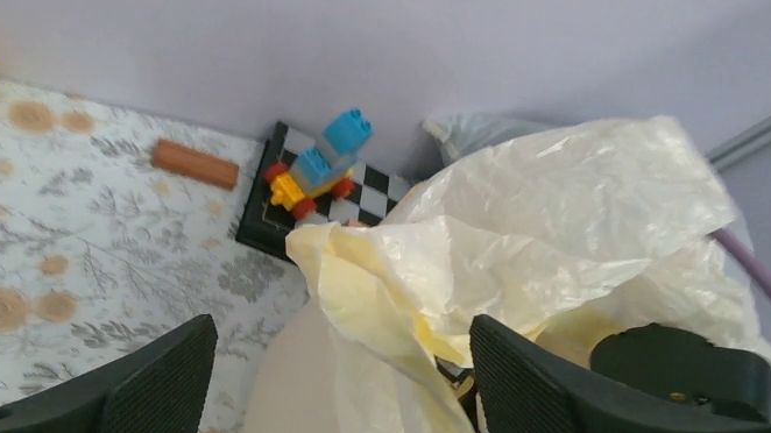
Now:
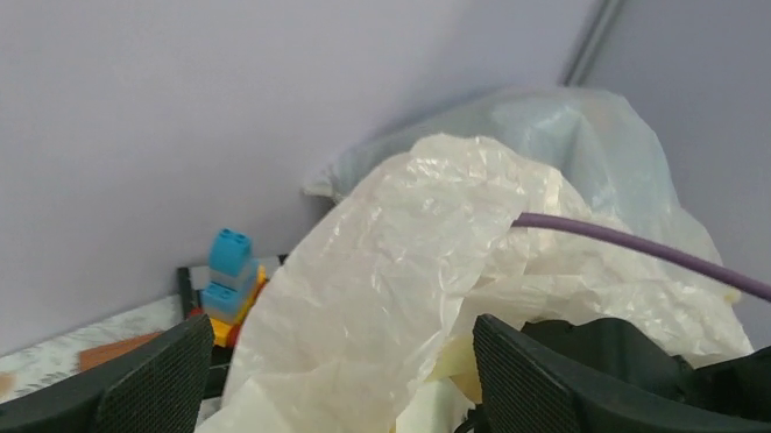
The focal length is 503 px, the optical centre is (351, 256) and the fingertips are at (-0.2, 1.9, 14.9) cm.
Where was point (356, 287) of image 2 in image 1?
[576, 190]
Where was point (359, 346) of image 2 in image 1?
[554, 236]
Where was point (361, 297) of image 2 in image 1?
[579, 200]
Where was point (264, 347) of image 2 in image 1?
[450, 199]
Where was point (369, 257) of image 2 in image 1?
[594, 176]
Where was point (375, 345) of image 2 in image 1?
[569, 241]
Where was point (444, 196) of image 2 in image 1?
[671, 167]
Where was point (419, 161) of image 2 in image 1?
[659, 129]
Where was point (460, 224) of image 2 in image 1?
[682, 194]
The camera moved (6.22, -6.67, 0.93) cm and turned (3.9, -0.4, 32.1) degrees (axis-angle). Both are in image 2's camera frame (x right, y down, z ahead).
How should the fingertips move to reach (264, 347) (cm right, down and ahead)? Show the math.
Same point in image 1: (450, 199)
Lens distortion: small
Without the rotation = (450, 199) rotated by (-3.9, 0.4, -32.1) degrees = (417, 187)
Disparity in y = 187 − 347 = -160 px
Pixels from centre = 187 − 256 = -69 px
Depth = (focal length × move down − pixels from centre × move ahead) ÷ disparity = (503 × (-6.67) − (-69) × 0.93) ÷ (-160) = (-3355.01 − (-64.17)) ÷ (-160) = -3290.84 ÷ (-160) = 20.6 cm
Right of the camera = (x − centre x) × depth ÷ focal length = (264 − 351) × 20.6 ÷ 503 = -3.6 cm
Down from the camera = (y − centre y) × depth ÷ focal length = (347 − 256) × 20.6 ÷ 503 = 3.7 cm
From the fingertips = (right, down, depth) − fingertips = (-3.6, 3.7, 20.6) − (-0.2, 1.9, 14.9) = (-3.4, 1.8, 5.7) cm
Would closing now pinch that exact spot? no
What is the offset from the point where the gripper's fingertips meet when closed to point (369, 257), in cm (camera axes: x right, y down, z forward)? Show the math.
Same point in image 1: (594, 176)
Lens distortion: small
Without the rotation = (594, 176) rotated by (-3.9, 0.4, -32.1) degrees = (525, 93)
Disparity in y = 93 − 257 = -164 px
Pixels from centre = 93 − 256 = -163 px
Depth = (focal length × move down − pixels from centre × move ahead) ÷ disparity = (503 × (-6.67) − (-163) × 0.93) ÷ (-164) = (-3355.01 − (-151.59)) ÷ (-164) = -3203.42 ÷ (-164) = 19.5 cm
Right of the camera = (x − centre x) × depth ÷ focal length = (369 − 351) × 19.5 ÷ 503 = 0.7 cm
Down from the camera = (y − centre y) × depth ÷ focal length = (257 − 256) × 19.5 ÷ 503 = 0.0 cm
From the fingertips = (right, down, depth) − fingertips = (0.7, 0.0, 19.5) − (-0.2, 1.9, 14.9) = (0.9, -1.9, 4.6) cm
Would closing now pinch that exact spot? no
